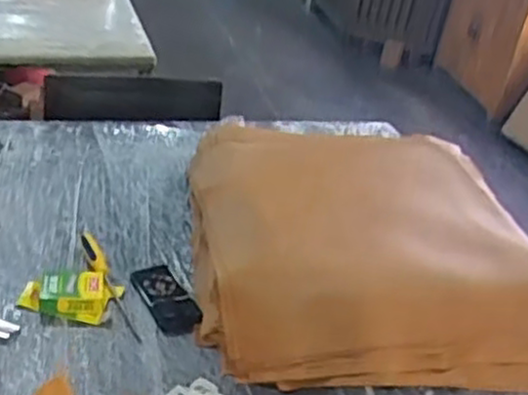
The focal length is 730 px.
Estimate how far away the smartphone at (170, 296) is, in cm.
136.1
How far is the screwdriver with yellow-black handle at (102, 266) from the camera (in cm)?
137.8
